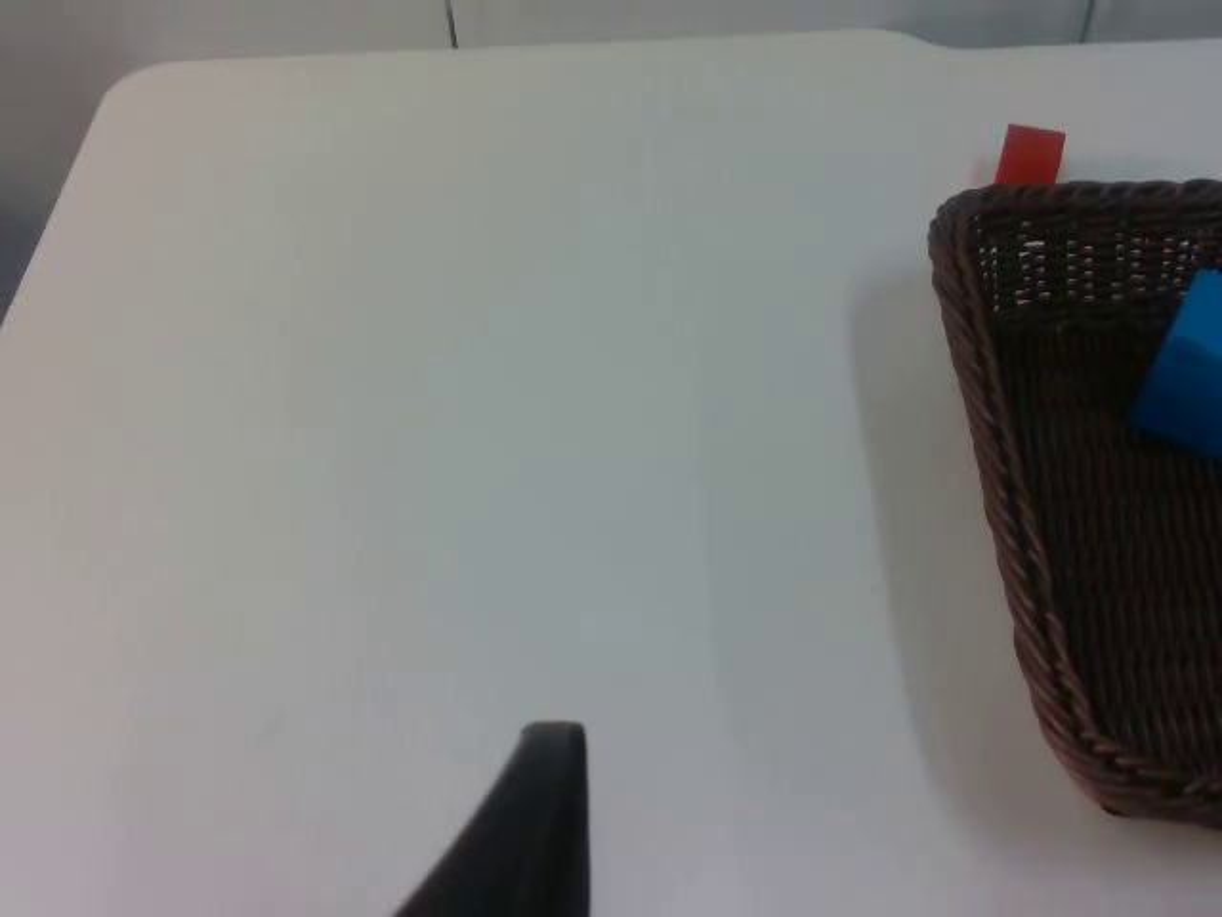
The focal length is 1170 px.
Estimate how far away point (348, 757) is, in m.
0.429
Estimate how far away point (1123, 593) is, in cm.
45.7
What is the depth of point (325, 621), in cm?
46.6
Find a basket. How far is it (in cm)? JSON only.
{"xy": [1062, 281], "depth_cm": 53.3}
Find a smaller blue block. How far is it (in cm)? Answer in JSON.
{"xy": [1177, 409], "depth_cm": 48.1}
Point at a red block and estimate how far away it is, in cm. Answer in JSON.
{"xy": [1033, 148], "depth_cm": 60.3}
